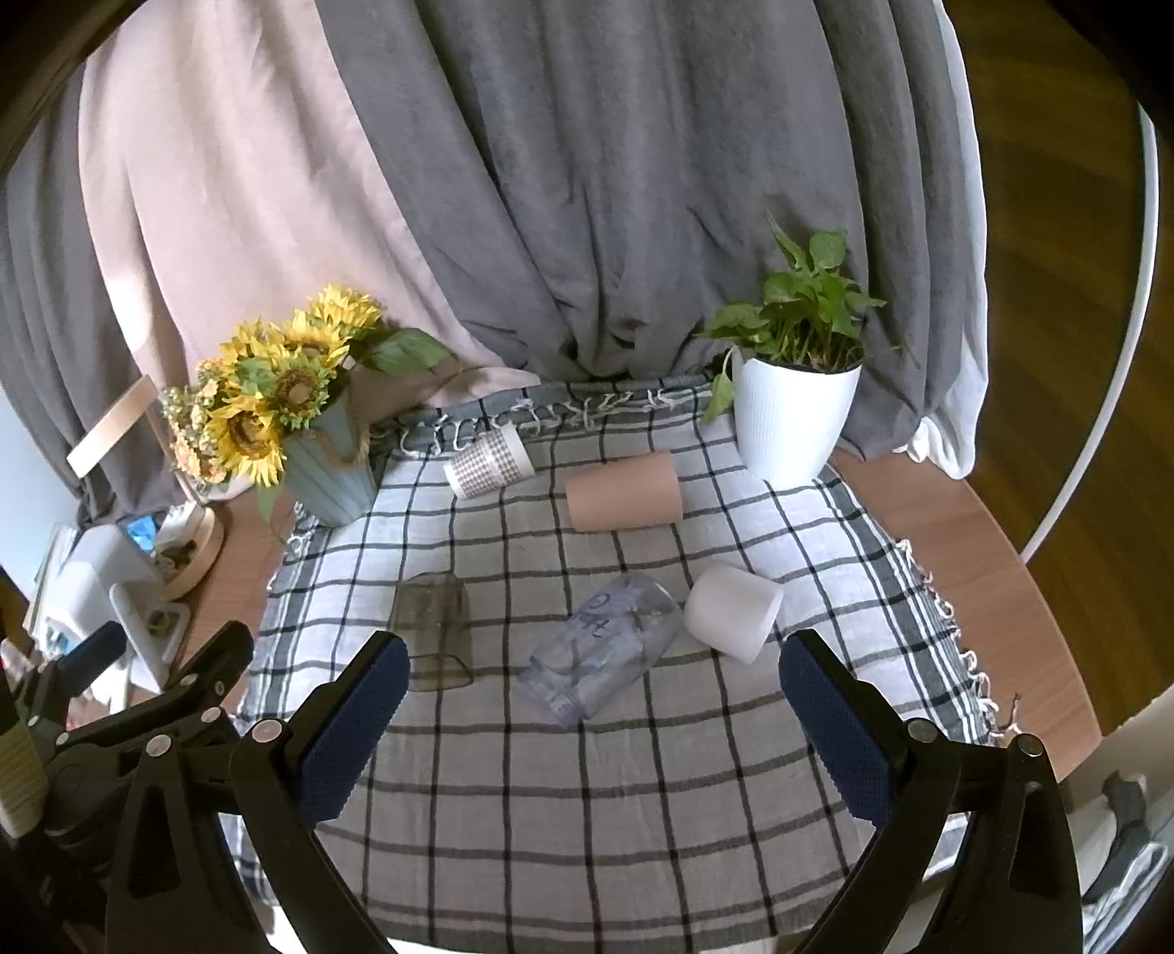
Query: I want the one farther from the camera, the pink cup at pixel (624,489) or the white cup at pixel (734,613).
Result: The pink cup
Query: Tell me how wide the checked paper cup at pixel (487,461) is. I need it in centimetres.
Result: 6.4 centimetres
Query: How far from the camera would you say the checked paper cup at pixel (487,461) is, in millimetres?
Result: 490 millimetres
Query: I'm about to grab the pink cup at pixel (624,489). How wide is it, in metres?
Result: 0.068 metres
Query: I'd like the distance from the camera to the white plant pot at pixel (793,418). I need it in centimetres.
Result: 40.8 centimetres
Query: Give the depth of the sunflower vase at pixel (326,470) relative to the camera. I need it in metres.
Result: 0.453 metres
